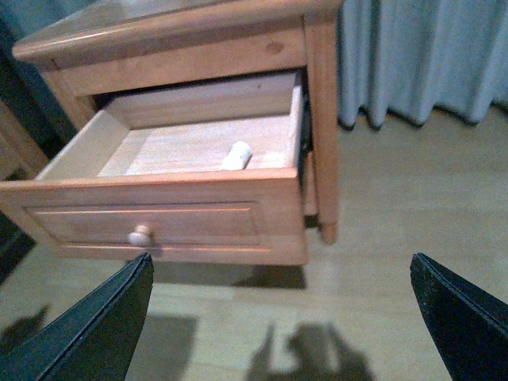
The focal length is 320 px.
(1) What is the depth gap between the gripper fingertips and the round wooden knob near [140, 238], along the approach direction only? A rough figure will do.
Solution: That'd be 21 cm.
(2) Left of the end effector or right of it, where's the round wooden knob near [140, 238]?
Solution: For the round wooden knob near [140, 238], it's left.
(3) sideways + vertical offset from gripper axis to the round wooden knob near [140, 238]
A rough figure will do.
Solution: It's 14 cm to the left and 15 cm down in the gripper's frame.
